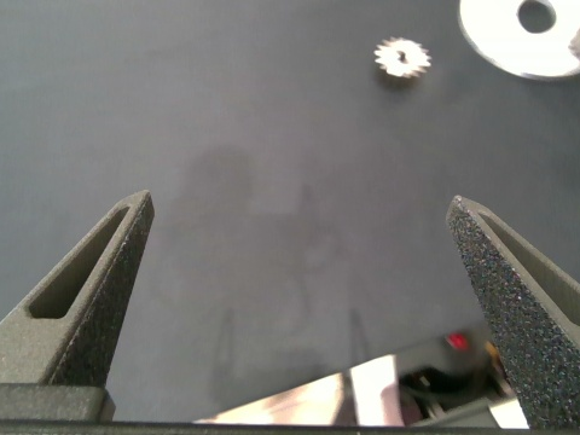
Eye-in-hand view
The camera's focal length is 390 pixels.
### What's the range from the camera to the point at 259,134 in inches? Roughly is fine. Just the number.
15

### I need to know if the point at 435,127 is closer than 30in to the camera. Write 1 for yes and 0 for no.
1

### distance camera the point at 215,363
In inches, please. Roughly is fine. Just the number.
13

